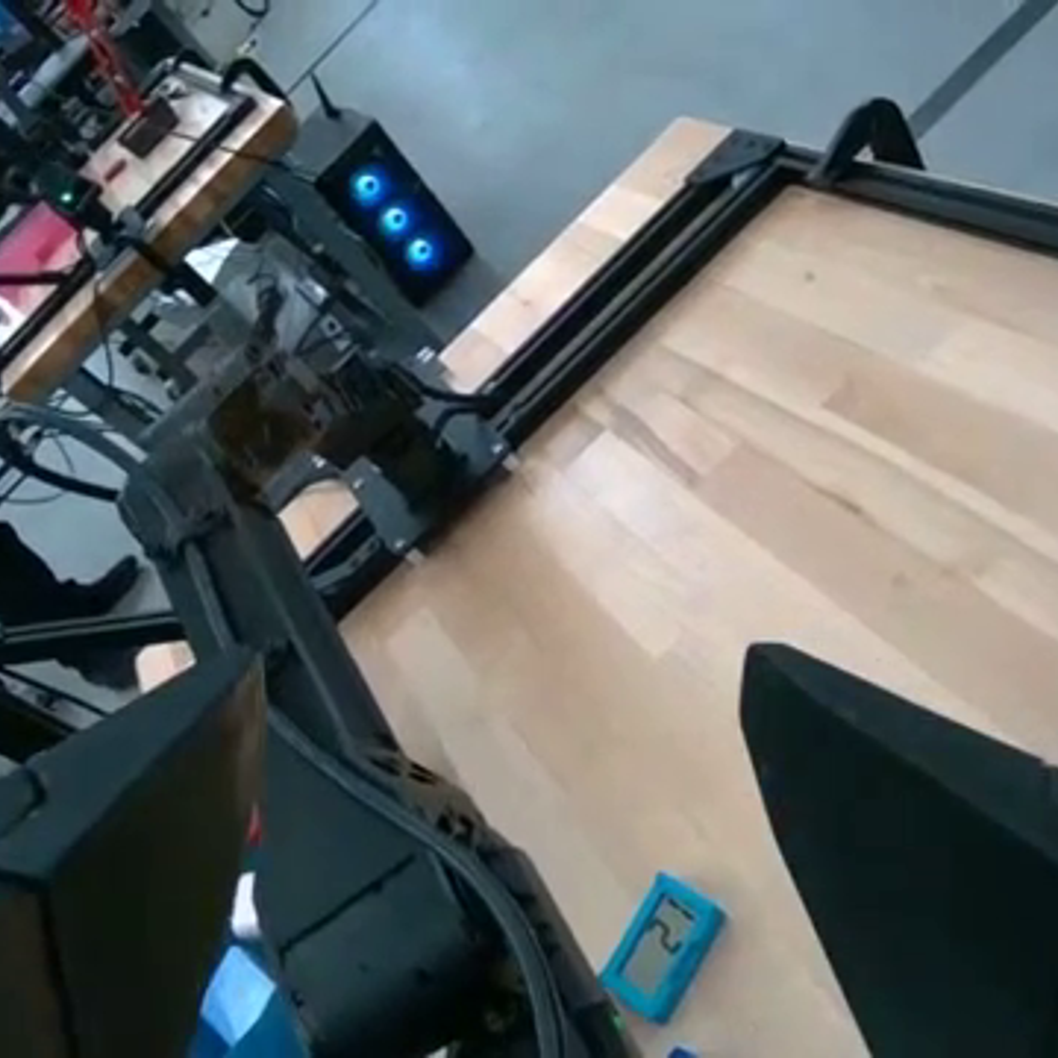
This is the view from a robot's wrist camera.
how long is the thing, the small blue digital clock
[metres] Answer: 0.062
